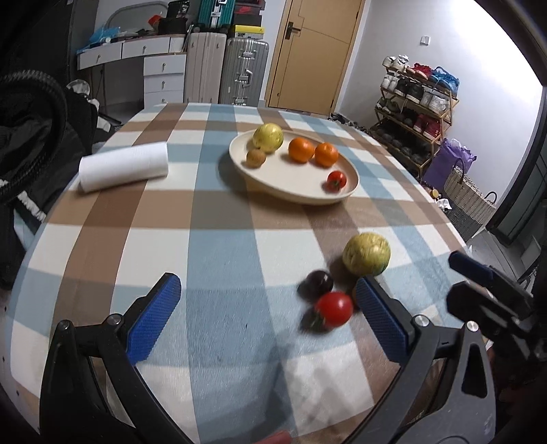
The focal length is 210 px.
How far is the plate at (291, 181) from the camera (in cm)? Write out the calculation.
Real size ≈ 22.3 cm
Edge pixels: (229, 147), (357, 186)
Size in pixels = √((357 − 229)² + (186 − 147)²) = 134 px
Distance from the camera = focal length × real size ÷ size in pixels = 210 × 22.3 ÷ 134 = 34.9 cm
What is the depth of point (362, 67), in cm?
232.7
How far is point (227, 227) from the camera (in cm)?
24.8
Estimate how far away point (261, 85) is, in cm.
181.5
